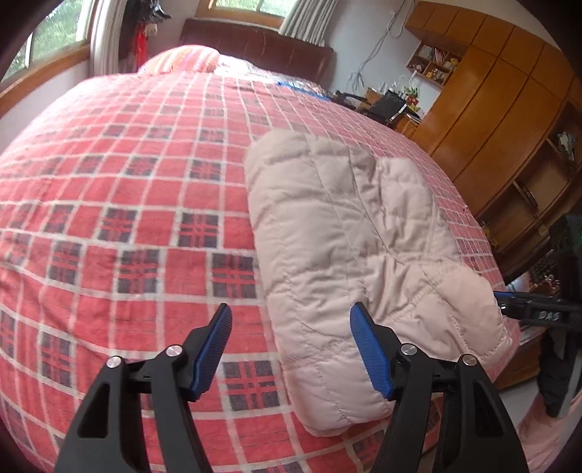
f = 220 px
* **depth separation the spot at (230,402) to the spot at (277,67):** 187 cm
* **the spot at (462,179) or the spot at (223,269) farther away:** The spot at (462,179)
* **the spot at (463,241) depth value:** 44 cm
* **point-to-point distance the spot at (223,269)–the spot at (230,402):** 12 cm
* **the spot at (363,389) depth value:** 13 cm
